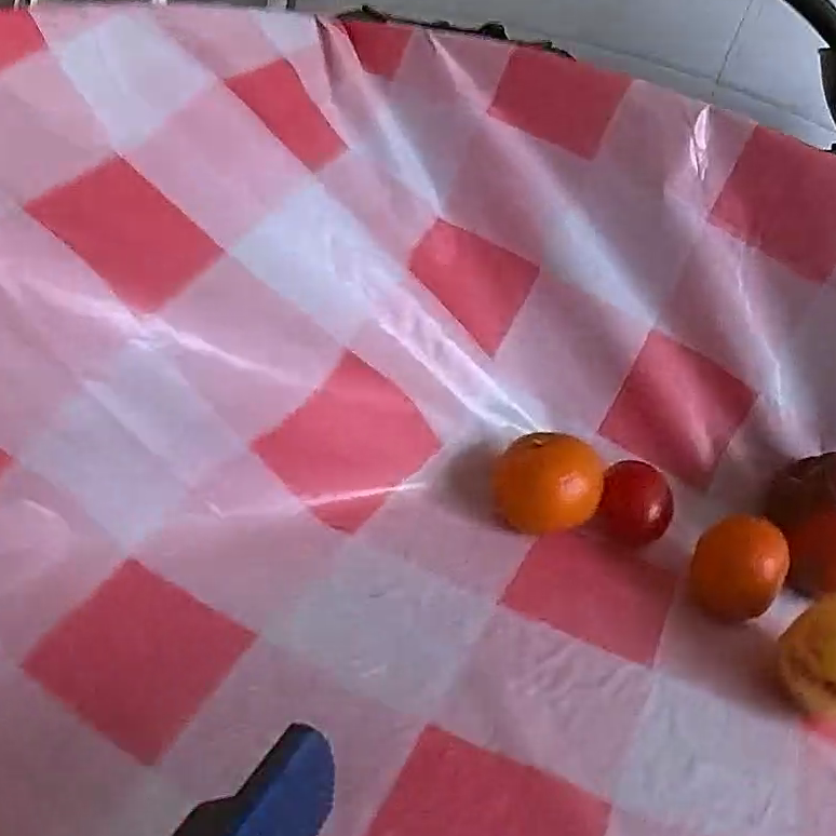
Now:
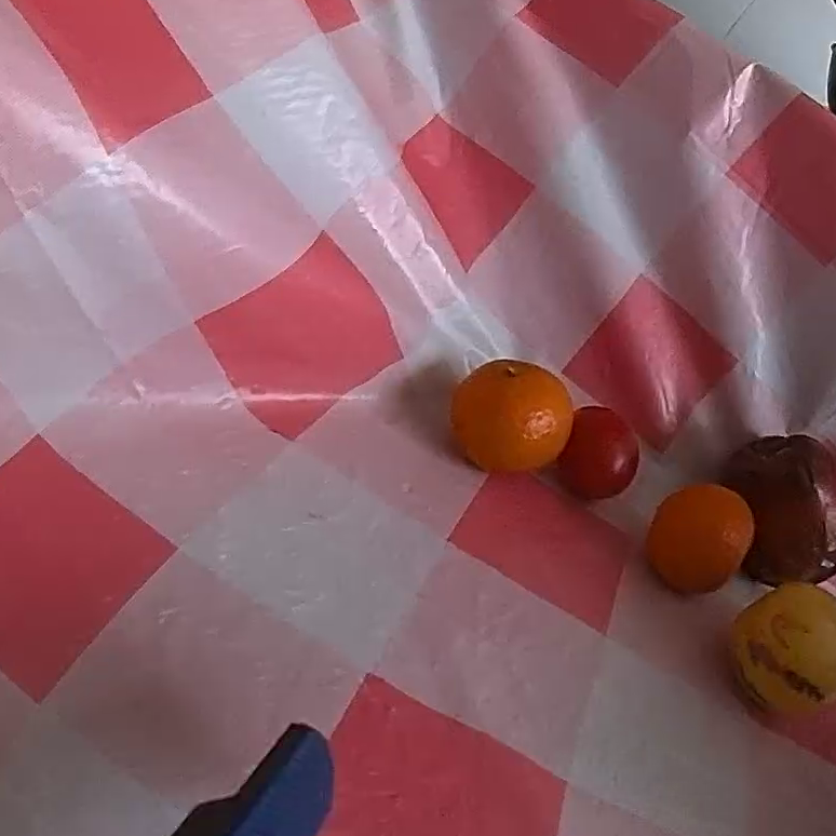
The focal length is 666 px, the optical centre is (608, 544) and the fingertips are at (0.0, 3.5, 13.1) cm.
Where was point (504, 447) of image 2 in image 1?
[542, 512]
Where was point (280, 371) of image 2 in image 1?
[333, 475]
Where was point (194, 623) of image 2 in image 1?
[274, 695]
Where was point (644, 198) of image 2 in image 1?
[639, 257]
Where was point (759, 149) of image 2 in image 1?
[732, 188]
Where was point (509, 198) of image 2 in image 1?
[519, 282]
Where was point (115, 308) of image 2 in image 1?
[175, 444]
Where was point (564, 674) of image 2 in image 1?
[609, 707]
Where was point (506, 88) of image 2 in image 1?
[493, 181]
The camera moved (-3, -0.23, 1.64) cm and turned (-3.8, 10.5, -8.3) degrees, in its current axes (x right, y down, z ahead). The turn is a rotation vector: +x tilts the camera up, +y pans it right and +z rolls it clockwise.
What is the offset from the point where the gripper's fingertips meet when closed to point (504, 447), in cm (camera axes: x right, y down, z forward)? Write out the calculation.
Same point in image 1: (542, 512)
Lens distortion: small
Corrected for the turn = (542, 512) rotated by (3.8, -10.5, 8.3) degrees = (424, 447)
Parallax in x = 424 - 504 = -80 px
Pixels from centre = 424 - 608 = -184 px
Depth = (focal length × move right - pixels from centre × move ahead) / parallax = (666 × (-3) - (-184) × 1.64) / (-80) = (-1998 - (-301.76)) / (-80) = -1696.24 / (-80) = 21.2 cm
Right of the camera = (x - centre x) × depth / focal length = (504 - 608) × 21.2 / 666 = -3.3 cm
Down from the camera = (y - centre y) × depth / focal length = (447 - 544) × 21.2 / 666 = -3.1 cm
Offset = (right, down, depth) - fingertips = (-3.3, -3.1, 21.2) - (0.0, 3.5, 13.1) = (-3.3, -6.6, 8.1) cm
Would the fingertips close on that exact spot? no
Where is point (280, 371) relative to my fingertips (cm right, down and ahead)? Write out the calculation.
Same point in image 1: (333, 475)
Lens distortion: too large to triangulate
Depth ≈ 17.8 cm
Right of the camera ≈ -9.9 cm
Down from the camera ≈ -5.2 cm
Offset = (right, down, depth) - fingertips = (-9.9, -5.2, 17.8) - (0.0, 3.5, 13.1) = (-9.9, -8.7, 4.7) cm
Would the fingertips close on that exact spot? no
